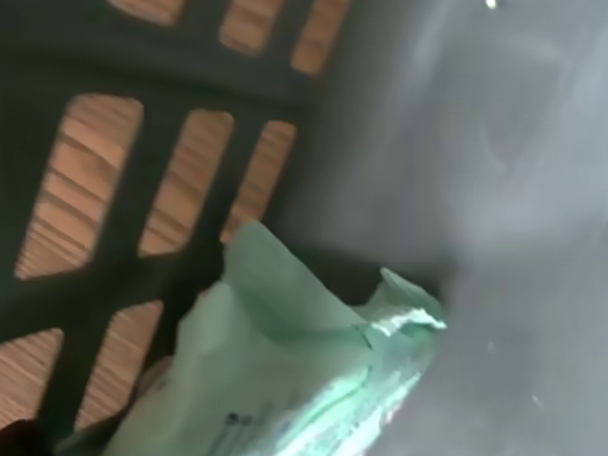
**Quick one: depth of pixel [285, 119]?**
Approx. 0.119 m.

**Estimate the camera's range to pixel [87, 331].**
Approx. 0.095 m.

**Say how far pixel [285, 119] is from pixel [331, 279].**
Approx. 0.043 m.

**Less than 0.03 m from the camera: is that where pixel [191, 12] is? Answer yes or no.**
No.

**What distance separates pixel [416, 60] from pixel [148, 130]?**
Approx. 0.067 m.

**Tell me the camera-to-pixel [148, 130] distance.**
Approx. 0.084 m.

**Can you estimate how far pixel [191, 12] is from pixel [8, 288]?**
Approx. 0.043 m.

